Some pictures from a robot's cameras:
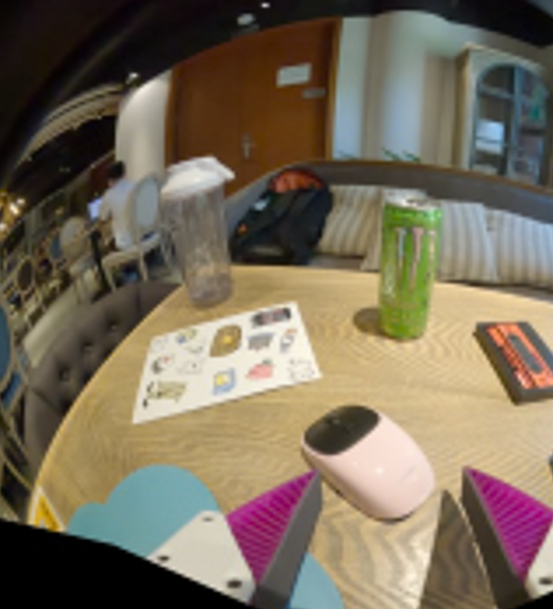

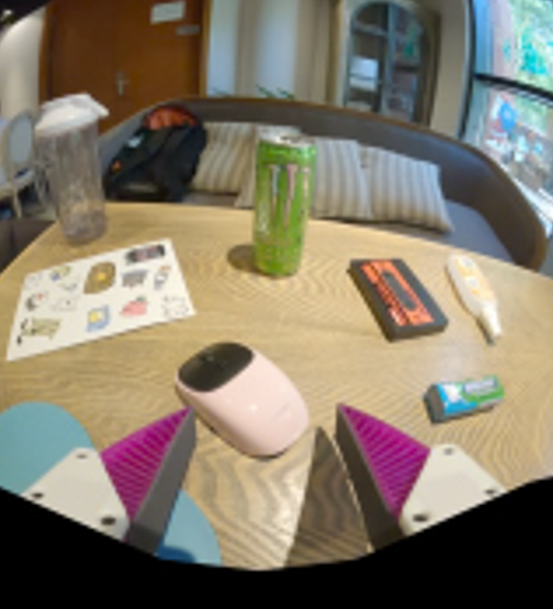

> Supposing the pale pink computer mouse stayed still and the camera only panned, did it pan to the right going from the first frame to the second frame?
yes
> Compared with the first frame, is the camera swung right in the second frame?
yes
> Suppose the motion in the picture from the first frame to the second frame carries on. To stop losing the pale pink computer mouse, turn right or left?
left
